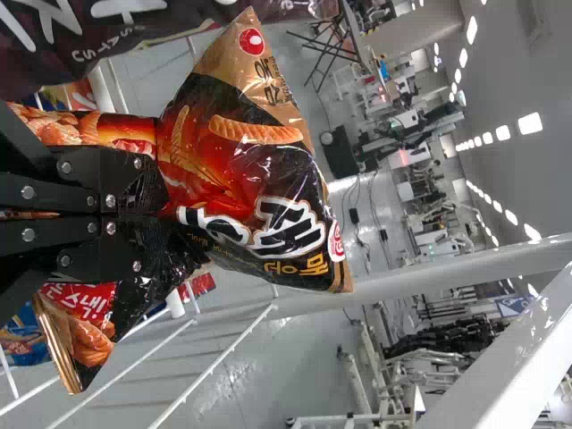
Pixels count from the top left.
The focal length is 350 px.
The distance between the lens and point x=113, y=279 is 0.139 m.
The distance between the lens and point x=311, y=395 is 2.388 m.
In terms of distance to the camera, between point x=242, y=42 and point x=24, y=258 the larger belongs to point x=242, y=42.
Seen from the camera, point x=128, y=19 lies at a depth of 0.203 m.
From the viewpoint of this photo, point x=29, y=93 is 0.235 m away.
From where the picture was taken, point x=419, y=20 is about 5.634 m away.
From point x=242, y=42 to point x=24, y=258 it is 0.137 m.
